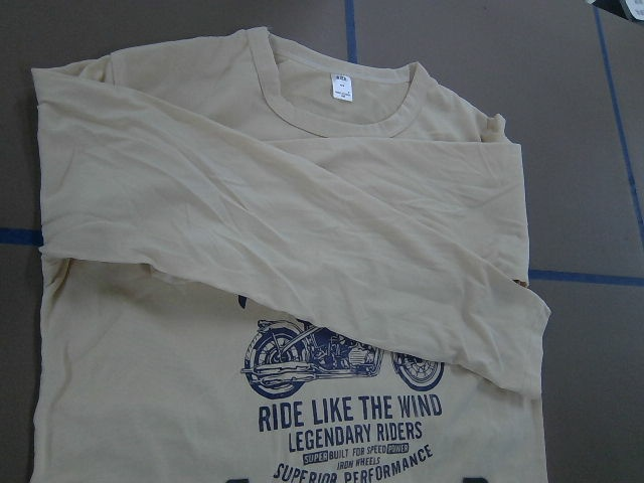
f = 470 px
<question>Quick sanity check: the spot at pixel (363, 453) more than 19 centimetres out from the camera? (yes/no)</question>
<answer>yes</answer>
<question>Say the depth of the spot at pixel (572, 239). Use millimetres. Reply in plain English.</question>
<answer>The depth of the spot at pixel (572, 239) is 514 millimetres.</answer>
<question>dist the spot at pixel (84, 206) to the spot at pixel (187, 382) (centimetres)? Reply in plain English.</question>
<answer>The spot at pixel (187, 382) lies at a distance from the spot at pixel (84, 206) of about 13.6 centimetres.</answer>
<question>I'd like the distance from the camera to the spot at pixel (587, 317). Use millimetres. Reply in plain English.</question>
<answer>The z-distance from the camera to the spot at pixel (587, 317) is 494 millimetres.</answer>
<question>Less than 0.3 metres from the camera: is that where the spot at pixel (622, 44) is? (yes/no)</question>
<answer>no</answer>
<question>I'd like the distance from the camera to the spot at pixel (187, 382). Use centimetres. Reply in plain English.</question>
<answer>The spot at pixel (187, 382) appears at a camera distance of 31.2 centimetres.</answer>
